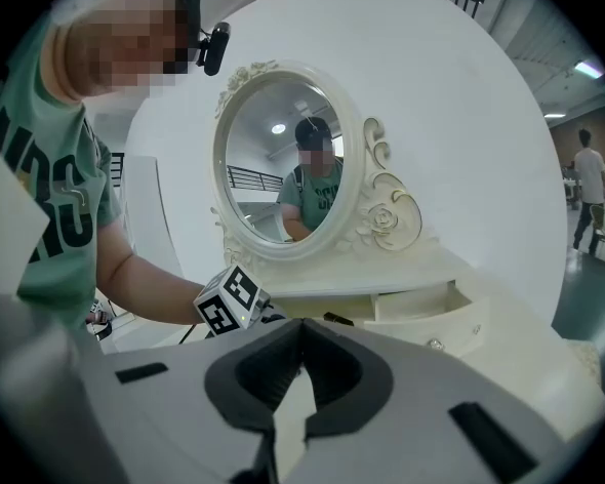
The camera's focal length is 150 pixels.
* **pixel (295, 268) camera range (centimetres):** 45.4
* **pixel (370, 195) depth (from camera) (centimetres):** 32.7
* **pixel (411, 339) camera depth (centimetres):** 15.3
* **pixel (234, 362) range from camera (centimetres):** 4.7
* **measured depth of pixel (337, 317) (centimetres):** 30.4
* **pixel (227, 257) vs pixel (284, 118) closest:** pixel (284, 118)
